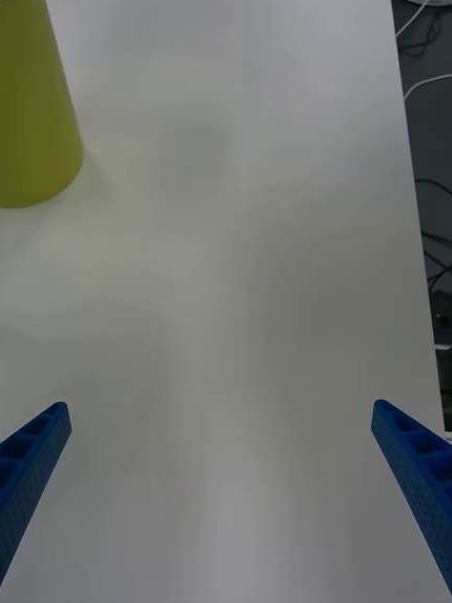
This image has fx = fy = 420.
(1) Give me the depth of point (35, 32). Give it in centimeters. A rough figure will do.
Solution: Roughly 36 cm from the viewpoint.
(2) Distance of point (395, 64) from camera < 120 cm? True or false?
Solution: true
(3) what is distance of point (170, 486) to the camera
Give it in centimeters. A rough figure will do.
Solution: 38 cm from the camera.
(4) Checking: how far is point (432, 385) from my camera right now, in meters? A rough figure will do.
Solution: Maybe 0.42 m.
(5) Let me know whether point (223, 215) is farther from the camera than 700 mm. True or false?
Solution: false
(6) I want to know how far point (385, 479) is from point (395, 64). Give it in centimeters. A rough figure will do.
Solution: Around 59 cm.
